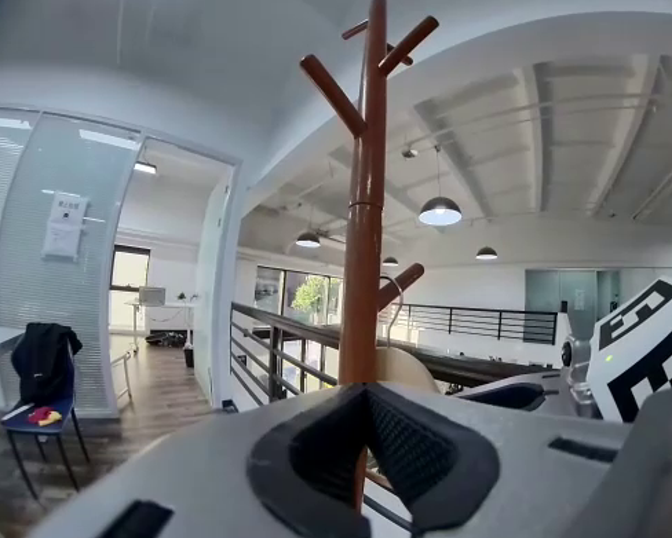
distance camera to the spot at pixel (539, 255): 356 cm
distance camera to the spot at pixel (422, 244): 592 cm
the spot at pixel (325, 194) farther than the pole at (364, 208) by: 414 cm
the pole at (364, 208) → the spot at pixel (171, 288) length: 416 cm
